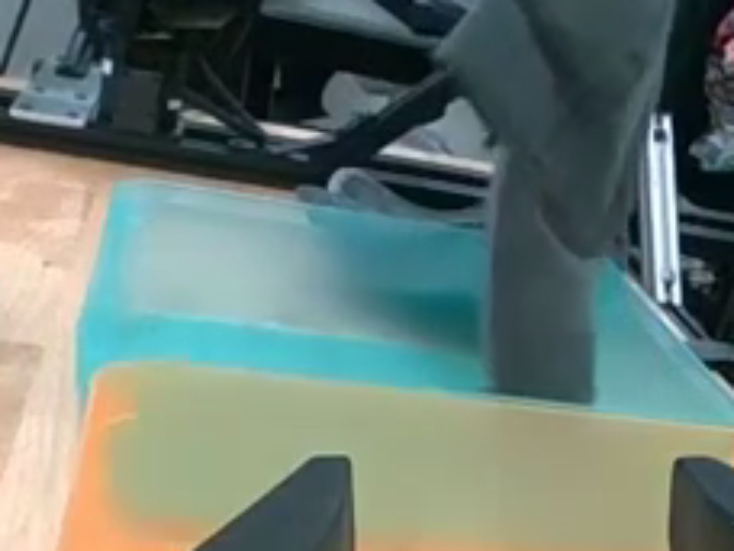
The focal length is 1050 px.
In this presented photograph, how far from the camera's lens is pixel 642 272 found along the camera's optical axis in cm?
74.9

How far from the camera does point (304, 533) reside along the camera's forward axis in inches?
3.36

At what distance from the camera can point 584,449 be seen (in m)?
0.384

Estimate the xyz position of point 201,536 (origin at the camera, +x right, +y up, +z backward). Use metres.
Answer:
(-0.059, -0.093, -0.371)

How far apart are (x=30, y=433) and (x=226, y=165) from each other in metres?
0.370

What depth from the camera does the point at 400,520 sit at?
38.6cm

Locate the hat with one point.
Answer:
(564,140)

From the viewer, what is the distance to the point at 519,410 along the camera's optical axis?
37.4 cm

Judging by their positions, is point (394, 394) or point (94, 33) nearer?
point (394, 394)

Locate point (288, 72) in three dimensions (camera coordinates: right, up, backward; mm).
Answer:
(-86, 224, -1169)

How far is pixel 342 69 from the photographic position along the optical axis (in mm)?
1161

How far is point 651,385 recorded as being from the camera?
43.4 cm

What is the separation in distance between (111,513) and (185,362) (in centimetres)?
5.9

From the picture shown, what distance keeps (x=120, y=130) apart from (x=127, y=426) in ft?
1.455

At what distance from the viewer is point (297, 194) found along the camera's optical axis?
29.97 inches

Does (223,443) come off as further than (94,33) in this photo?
No

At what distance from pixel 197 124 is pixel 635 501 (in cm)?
51.5
